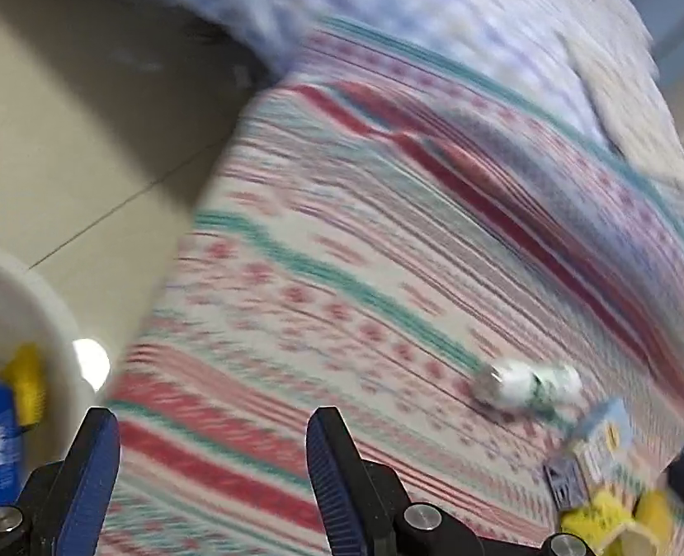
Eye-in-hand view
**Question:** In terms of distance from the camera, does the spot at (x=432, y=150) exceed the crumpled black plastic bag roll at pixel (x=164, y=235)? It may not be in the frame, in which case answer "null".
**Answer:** null

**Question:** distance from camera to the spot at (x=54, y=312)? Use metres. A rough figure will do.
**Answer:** Approximately 0.22 m.

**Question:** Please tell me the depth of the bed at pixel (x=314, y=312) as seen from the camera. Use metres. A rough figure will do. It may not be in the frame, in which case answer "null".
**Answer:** Depth: 0.29 m.

